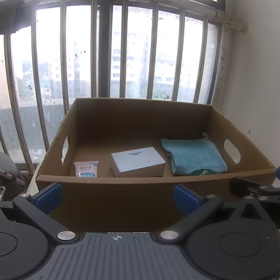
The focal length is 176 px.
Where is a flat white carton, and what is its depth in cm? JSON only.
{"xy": [137, 161], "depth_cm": 33.6}
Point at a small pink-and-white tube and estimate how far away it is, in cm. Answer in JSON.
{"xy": [85, 169], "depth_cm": 34.3}
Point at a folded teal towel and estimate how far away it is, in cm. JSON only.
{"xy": [194, 157], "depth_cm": 38.5}
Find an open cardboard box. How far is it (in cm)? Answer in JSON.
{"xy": [140, 117], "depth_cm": 43.3}
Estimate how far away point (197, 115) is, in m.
0.435
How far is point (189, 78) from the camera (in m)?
0.709
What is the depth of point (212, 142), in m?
0.426
